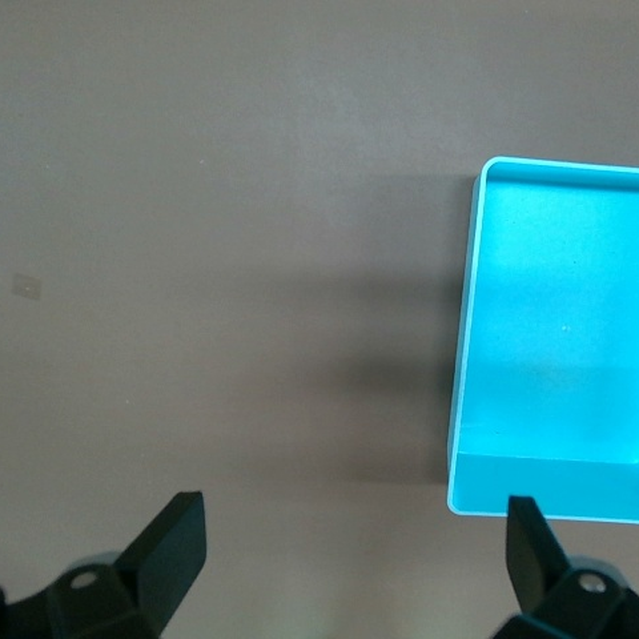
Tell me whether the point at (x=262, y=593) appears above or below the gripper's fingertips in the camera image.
Below
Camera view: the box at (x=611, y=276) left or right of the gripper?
Right
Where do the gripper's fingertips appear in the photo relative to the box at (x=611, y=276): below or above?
Below
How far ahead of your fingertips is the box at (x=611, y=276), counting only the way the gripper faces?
37.5 cm
